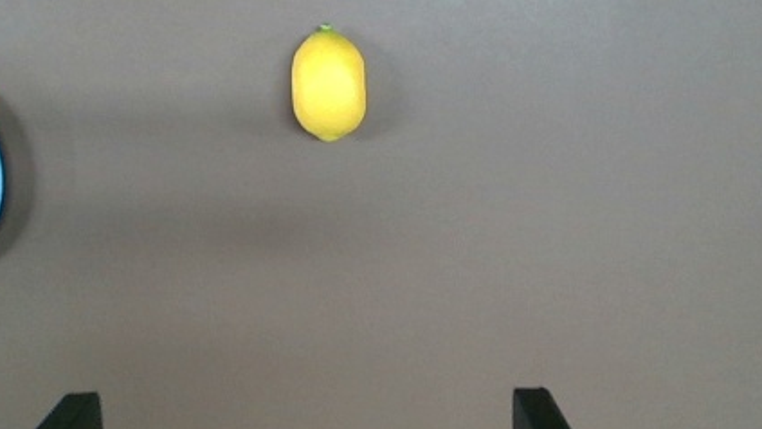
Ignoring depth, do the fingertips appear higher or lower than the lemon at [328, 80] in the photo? lower
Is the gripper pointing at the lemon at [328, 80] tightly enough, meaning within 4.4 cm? no
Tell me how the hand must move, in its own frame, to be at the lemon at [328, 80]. left: 0.6 cm, up: 6.6 cm, forward: 38.8 cm
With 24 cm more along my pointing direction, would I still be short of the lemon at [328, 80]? yes
